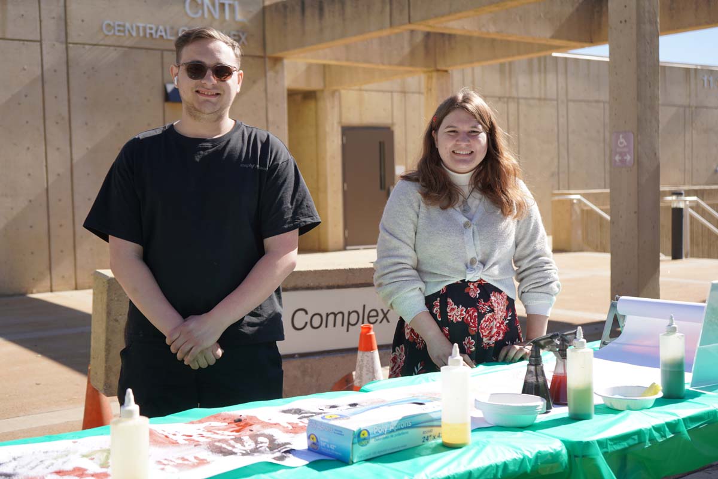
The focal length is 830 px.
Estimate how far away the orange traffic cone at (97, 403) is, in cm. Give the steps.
Edge pixels: (88, 369), (82, 429)
Physical span ~ 34.1 cm
Span in pixels = sqrt((88 - 82)**2 + (429 - 369)**2) = 60 px
Distance from the camera = focal length * physical span / span in pixels = 830 * 34.1 / 60 = 471.7 cm
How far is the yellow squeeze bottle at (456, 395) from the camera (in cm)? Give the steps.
Edge pixels: (456, 343), (456, 447)
Physical span ~ 25.5 cm
Span in pixels = 447 - 343 = 104 px
Distance from the camera = focal length * physical span / span in pixels = 830 * 25.5 / 104 = 203.5 cm
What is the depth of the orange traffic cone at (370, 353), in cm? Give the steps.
Edge pixels: (361, 325), (368, 382)
Physical span ~ 27.2 cm
Span in pixels = sqrt((368 - 361)**2 + (382 - 325)**2) = 57 px
Distance from the camera = focal length * physical span / span in pixels = 830 * 27.2 / 57 = 396.1 cm
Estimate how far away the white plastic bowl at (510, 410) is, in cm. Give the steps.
Edge pixels: (475, 407), (546, 407)
Physical span ~ 19.2 cm
Span in pixels = 546 - 475 = 71 px
Distance from the camera = focal length * physical span / span in pixels = 830 * 19.2 / 71 = 224.5 cm
